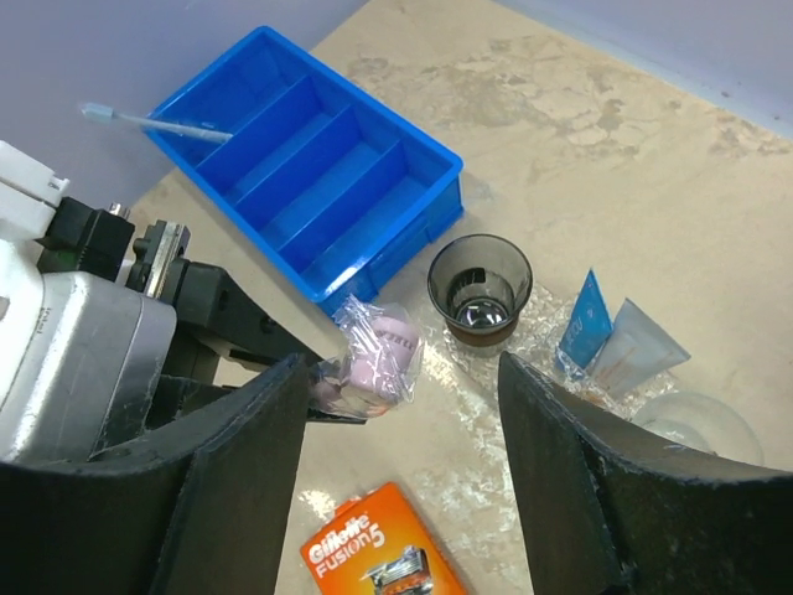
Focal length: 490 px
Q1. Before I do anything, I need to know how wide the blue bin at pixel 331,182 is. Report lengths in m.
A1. Approx. 0.20 m.

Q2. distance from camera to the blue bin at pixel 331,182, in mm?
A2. Approx. 584 mm.

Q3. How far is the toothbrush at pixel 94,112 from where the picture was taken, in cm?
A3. Approx. 52 cm.

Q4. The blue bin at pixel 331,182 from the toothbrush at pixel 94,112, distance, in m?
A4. Approx. 0.26 m.

